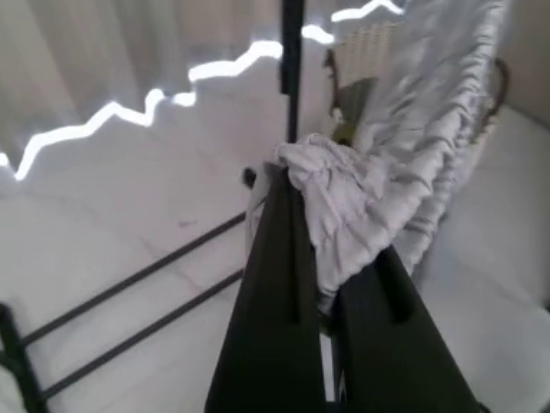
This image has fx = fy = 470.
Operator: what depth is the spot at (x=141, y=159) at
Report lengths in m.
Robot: 1.39
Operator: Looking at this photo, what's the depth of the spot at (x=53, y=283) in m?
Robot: 1.14
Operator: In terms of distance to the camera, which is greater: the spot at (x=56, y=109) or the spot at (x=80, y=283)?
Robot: spot at (x=56, y=109)
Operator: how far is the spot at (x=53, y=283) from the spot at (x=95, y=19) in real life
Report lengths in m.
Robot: 0.70
